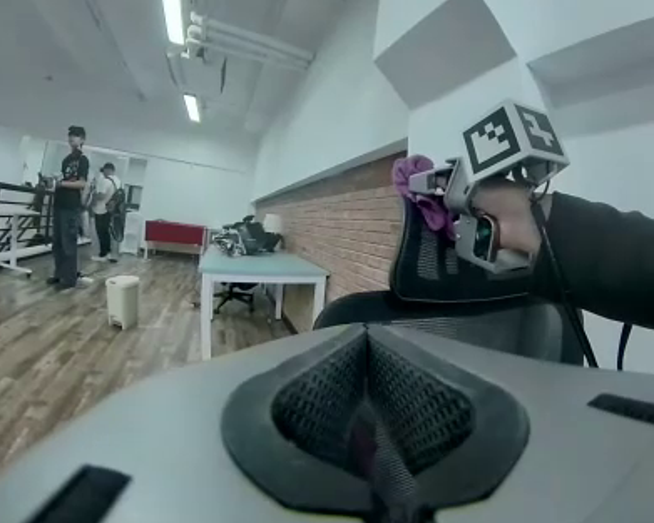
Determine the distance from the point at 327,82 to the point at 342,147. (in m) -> 0.78
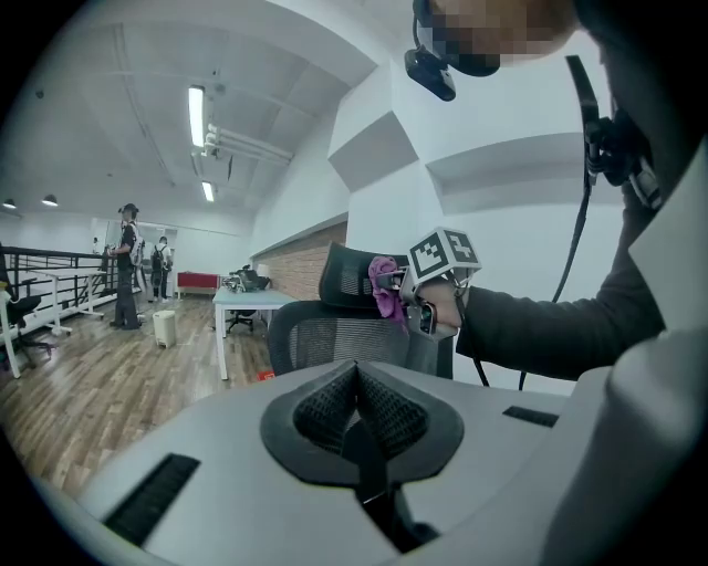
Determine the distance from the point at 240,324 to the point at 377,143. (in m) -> 3.40
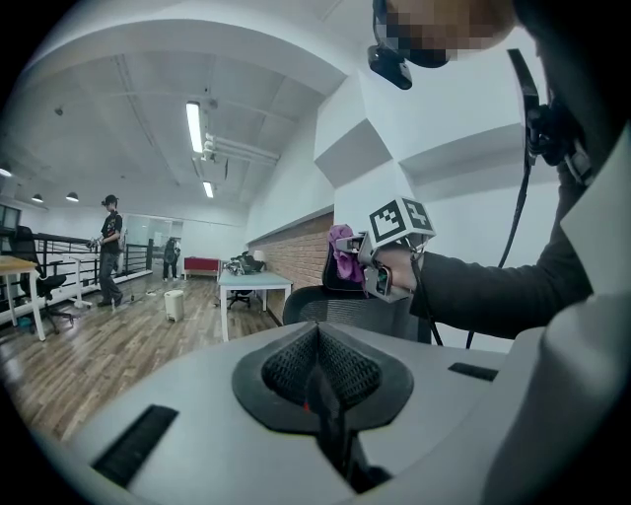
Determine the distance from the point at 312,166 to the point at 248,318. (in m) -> 2.41
